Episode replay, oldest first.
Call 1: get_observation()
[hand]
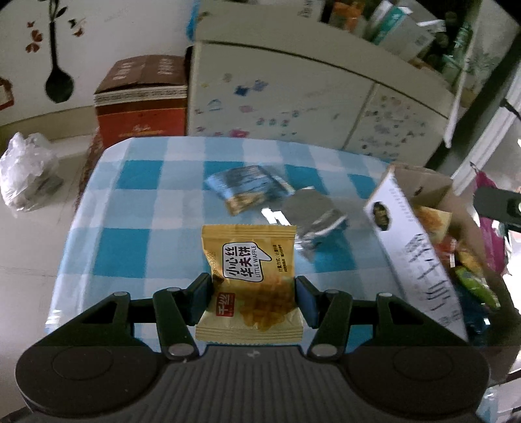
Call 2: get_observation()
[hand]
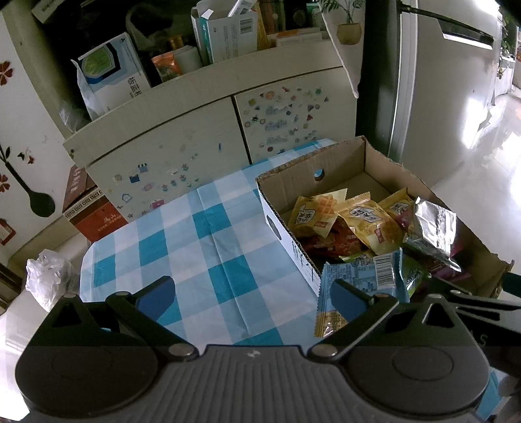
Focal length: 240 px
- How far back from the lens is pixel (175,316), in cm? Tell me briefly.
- 29.5 centimetres from the camera.
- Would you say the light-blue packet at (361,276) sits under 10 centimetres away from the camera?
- No.
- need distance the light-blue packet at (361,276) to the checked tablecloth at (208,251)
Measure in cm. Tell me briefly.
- Somewhere around 22.5 centimetres.
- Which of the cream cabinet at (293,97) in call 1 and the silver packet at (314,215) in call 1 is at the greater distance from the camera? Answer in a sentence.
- The cream cabinet is the more distant one.
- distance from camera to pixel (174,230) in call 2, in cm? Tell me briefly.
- Approximately 38.5 centimetres.
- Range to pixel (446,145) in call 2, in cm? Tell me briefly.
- Maybe 51.8 centimetres.
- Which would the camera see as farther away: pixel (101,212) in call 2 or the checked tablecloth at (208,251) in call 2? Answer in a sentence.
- Pixel (101,212) in call 2 is farther.
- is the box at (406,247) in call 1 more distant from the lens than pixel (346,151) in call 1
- No.
